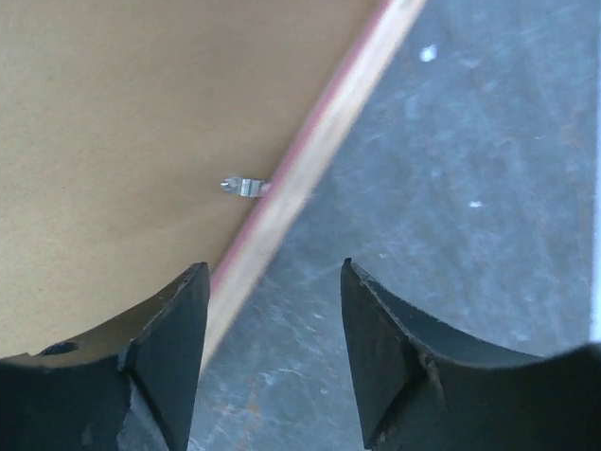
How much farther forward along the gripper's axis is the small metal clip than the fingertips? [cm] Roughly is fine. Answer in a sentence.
The fingertips would draw even with the small metal clip after a forward move of 5 centimeters.
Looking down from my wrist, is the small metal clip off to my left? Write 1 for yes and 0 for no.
1
